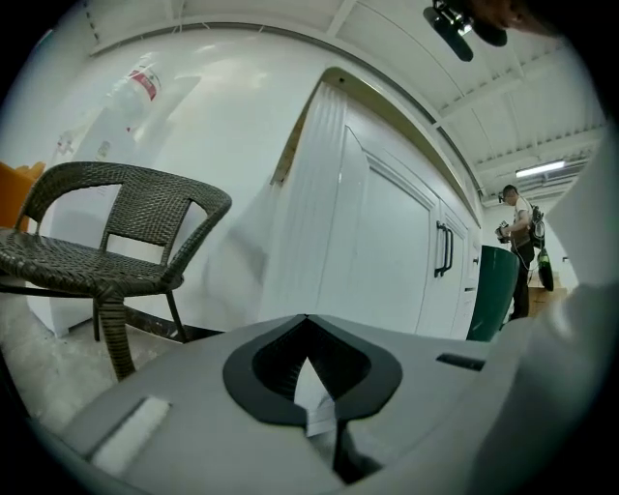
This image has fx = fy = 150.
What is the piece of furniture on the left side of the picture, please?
A dark wicker armchair.

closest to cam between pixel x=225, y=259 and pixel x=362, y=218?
pixel x=362, y=218

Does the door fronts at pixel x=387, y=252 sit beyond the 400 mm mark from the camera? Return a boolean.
false

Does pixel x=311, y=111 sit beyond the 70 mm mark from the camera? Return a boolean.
true

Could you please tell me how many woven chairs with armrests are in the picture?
There is one woven chair with armrests.

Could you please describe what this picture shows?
A fisheye view from a gripper shows a dark wicker chair beside a white cabinet with black handles, with a dark green object and a person standing in the background on the right.

